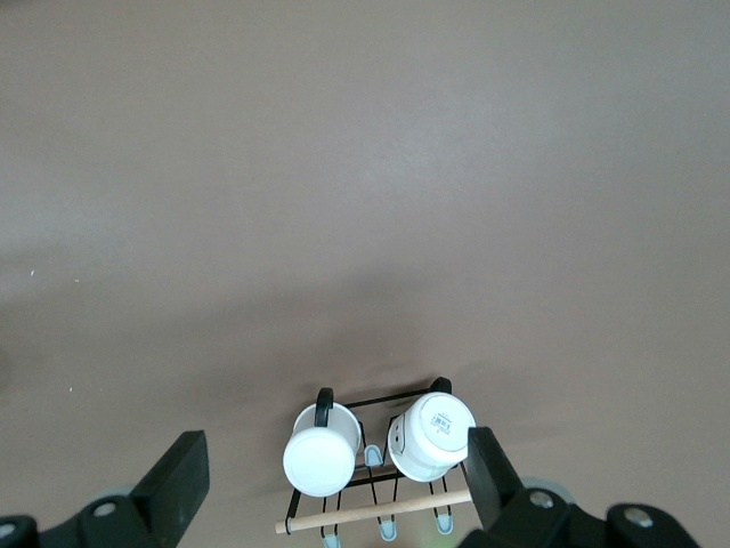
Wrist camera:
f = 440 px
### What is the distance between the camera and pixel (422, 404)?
About 0.537 metres.

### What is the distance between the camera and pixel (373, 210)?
About 0.625 metres.

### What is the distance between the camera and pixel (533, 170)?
About 0.612 metres.

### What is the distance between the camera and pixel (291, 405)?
About 0.666 metres.

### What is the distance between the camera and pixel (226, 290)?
About 0.646 metres.

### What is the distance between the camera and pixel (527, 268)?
About 0.631 metres.

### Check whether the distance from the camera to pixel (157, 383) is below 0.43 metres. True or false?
false

